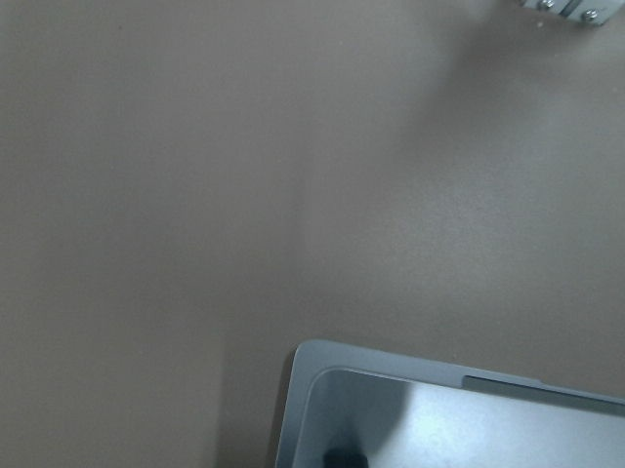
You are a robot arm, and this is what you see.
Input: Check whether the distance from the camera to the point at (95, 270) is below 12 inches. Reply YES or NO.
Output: YES
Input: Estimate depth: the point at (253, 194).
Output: 9.8 inches
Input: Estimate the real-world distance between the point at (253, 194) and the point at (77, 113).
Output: 4.2 inches
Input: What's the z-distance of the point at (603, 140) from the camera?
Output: 11.4 inches
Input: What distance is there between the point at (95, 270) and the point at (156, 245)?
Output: 1.2 inches
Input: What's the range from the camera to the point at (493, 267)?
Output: 10.1 inches
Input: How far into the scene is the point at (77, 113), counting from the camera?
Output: 9.7 inches
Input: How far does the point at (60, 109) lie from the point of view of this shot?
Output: 9.7 inches
